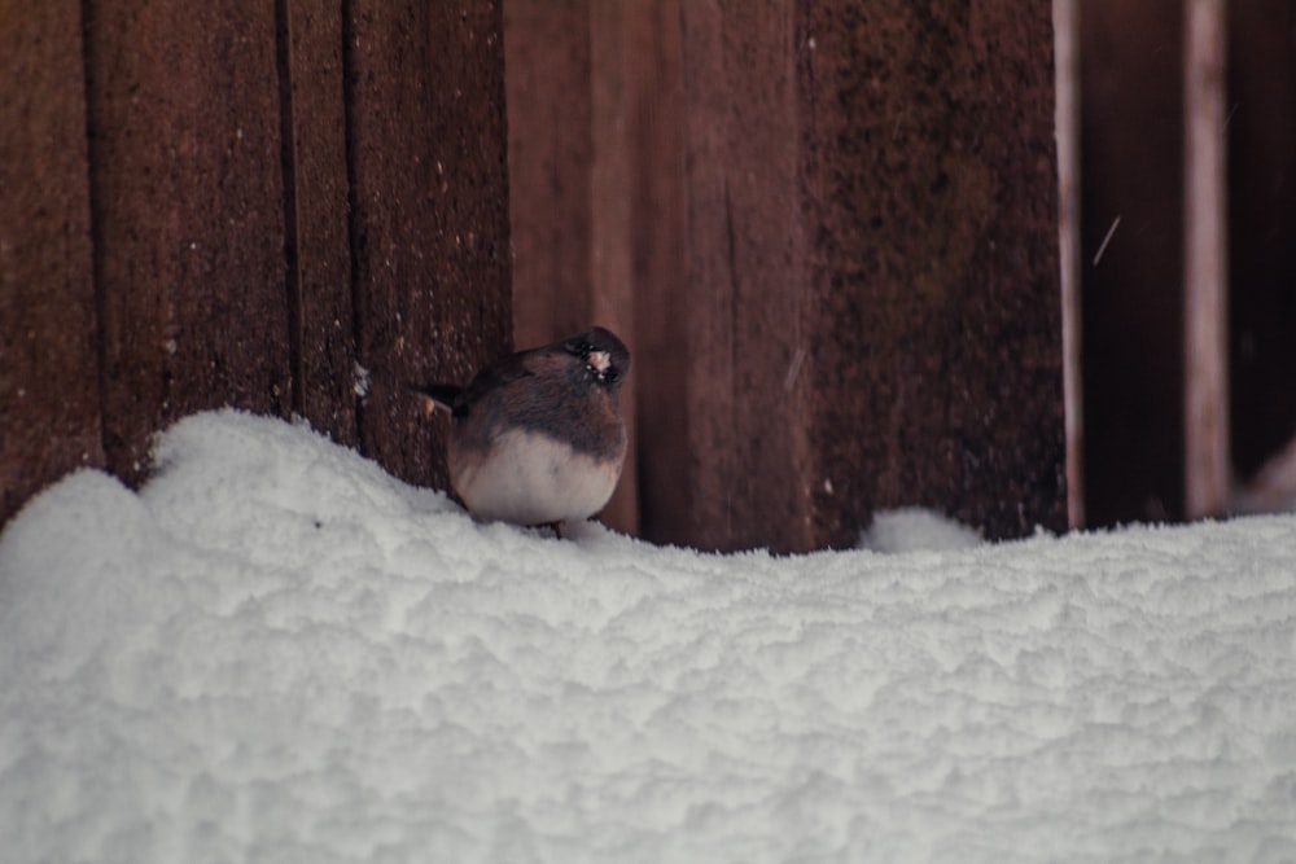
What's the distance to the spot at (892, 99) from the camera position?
90.5 centimeters or so.

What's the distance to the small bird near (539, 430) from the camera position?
82.3 centimeters or so.

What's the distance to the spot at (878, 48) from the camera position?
90.1 centimeters or so.

